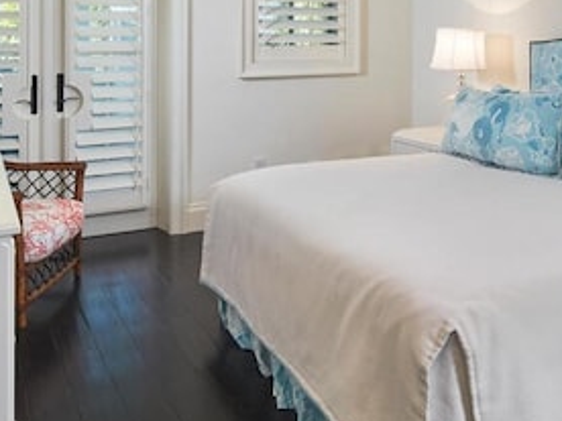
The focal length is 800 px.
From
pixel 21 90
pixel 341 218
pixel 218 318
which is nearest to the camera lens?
pixel 341 218

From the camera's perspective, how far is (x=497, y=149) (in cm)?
353

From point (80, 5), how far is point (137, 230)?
1480 millimetres

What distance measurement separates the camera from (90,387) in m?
3.02

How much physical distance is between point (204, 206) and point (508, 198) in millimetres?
2714

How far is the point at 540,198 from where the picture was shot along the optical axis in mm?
2847

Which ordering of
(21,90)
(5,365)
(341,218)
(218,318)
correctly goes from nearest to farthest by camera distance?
1. (5,365)
2. (341,218)
3. (218,318)
4. (21,90)

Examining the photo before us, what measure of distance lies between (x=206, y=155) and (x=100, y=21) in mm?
1050

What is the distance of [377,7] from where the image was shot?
5.64m

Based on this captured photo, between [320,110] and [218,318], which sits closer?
[218,318]

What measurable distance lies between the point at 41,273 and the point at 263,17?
2.21 meters

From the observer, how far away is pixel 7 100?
485 cm

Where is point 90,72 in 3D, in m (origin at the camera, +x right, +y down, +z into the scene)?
(-1.16, -0.86, 5.06)

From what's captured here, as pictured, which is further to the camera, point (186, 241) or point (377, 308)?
point (186, 241)

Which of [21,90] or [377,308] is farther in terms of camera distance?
[21,90]

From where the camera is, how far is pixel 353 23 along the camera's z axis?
5574mm

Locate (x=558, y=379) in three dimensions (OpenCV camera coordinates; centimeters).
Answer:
(67, 41, 190)

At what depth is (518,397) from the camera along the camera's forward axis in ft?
6.05

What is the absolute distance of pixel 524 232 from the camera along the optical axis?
2.36 metres

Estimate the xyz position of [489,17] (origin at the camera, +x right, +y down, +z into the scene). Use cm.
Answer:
(129, -120, 482)

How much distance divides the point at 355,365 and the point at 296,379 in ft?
1.28

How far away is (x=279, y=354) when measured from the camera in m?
2.56

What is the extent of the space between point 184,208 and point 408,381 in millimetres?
3532
